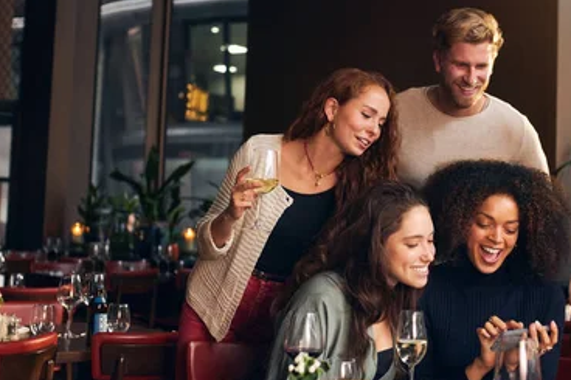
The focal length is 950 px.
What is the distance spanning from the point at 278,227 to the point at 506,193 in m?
0.68

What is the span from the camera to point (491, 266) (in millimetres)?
2564

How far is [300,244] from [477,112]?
0.70 metres

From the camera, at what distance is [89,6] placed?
29.1ft

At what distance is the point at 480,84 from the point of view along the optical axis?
2818mm

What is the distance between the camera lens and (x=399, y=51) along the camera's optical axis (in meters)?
5.93

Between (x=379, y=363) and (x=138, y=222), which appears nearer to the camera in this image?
(x=379, y=363)

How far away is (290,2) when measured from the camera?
21.9ft

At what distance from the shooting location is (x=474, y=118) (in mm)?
2927

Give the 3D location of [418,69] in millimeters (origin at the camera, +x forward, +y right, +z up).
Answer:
(5802, 818, 747)

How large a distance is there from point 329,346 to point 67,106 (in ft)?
22.2

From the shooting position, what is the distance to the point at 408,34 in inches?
232

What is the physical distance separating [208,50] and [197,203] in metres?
1.39

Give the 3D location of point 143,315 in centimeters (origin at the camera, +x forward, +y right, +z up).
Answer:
(629, -92, -82)

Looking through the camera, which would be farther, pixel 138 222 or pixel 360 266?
pixel 138 222

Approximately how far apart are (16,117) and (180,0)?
1.84 metres

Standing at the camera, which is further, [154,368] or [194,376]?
[154,368]

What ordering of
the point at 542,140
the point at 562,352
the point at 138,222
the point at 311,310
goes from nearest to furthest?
the point at 311,310 → the point at 562,352 → the point at 542,140 → the point at 138,222

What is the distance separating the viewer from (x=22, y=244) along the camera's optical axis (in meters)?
8.68

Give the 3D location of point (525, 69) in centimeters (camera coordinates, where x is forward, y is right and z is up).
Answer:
(523, 134, 68)

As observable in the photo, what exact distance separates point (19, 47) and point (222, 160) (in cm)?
237

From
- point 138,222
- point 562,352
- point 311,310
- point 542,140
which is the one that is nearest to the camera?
point 311,310

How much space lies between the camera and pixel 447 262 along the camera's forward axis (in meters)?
2.67
